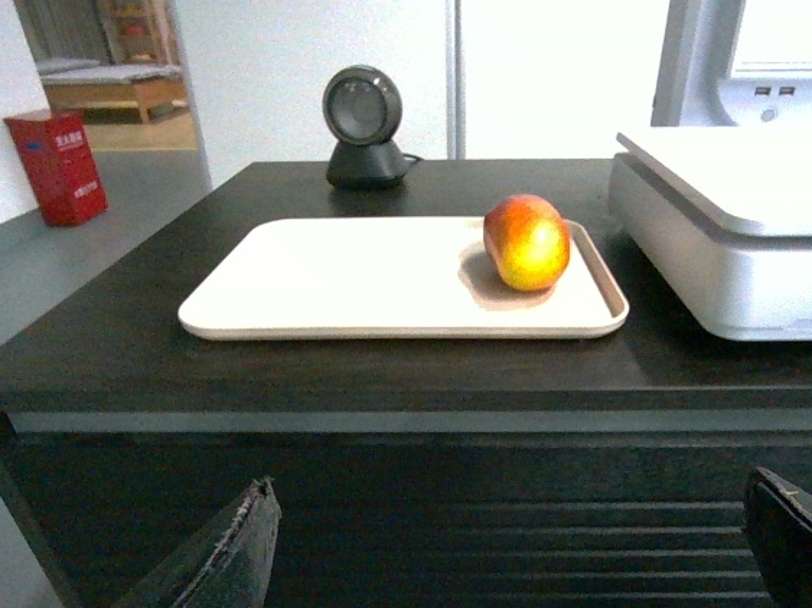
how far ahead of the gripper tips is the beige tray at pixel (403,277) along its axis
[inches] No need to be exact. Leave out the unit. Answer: 14
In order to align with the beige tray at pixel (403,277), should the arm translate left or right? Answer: left
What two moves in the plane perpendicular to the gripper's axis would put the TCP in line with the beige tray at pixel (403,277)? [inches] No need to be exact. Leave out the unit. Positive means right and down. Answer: [-2, 4]
